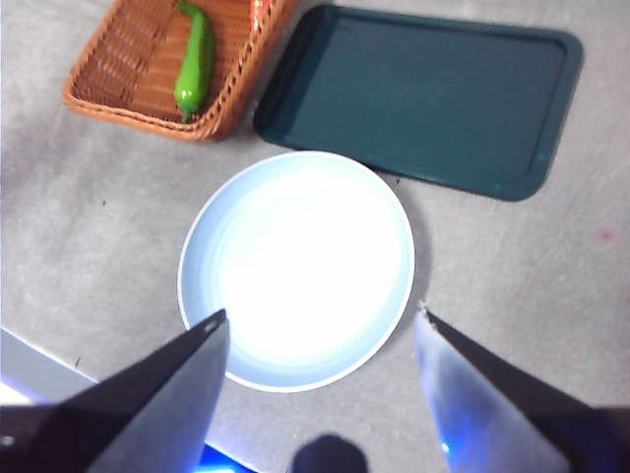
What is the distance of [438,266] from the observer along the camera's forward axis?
347 mm

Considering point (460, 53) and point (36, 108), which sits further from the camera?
point (36, 108)

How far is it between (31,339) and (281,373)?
25.9 centimetres

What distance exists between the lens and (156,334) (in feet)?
1.294

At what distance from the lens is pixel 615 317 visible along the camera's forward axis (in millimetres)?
303

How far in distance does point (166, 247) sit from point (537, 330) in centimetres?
32.3

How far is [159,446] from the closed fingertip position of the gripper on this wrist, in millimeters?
59

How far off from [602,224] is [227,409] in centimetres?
31.7

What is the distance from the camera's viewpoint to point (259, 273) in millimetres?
387

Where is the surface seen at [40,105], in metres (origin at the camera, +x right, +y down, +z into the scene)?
(-0.342, -0.156, 0.540)

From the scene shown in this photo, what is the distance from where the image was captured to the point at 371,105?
40.8cm

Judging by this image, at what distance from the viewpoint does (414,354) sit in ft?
1.084

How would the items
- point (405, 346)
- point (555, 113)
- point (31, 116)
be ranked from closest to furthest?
point (405, 346) → point (555, 113) → point (31, 116)

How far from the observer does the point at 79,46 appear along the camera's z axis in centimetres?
55.8

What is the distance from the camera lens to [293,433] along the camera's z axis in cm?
33.5

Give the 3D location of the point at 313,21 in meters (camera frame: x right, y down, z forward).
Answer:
(-0.010, -0.222, 0.462)

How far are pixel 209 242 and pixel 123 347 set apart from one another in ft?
0.390

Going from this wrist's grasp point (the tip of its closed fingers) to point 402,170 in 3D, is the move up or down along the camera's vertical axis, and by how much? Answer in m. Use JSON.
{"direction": "up", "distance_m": 0.080}

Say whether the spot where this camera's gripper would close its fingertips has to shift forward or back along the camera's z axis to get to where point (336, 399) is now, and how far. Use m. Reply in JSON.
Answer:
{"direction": "forward", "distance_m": 0.201}

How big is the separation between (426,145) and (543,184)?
9.7 cm

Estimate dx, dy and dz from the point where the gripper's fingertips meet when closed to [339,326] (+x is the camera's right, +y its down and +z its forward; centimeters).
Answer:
(1.3, 4.7, 21.8)

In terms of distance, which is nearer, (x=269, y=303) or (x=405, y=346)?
(x=405, y=346)

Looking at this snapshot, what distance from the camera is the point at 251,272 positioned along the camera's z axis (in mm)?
390

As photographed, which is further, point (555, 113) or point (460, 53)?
point (460, 53)

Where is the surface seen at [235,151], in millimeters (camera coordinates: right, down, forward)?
(-86, -83, 439)

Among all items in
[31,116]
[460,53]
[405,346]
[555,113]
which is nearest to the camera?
[405,346]

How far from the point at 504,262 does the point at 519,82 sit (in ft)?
0.519
